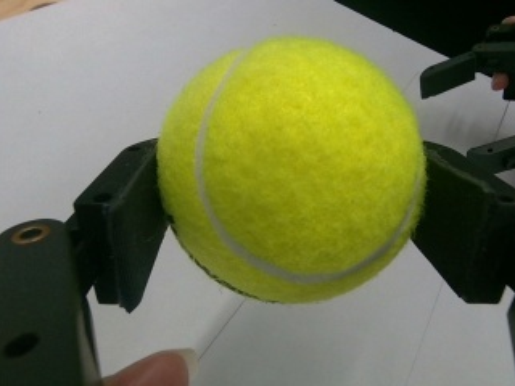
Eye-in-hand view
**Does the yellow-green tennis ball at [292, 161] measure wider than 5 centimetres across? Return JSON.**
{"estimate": true}

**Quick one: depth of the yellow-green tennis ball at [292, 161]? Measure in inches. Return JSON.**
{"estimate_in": 2.9}

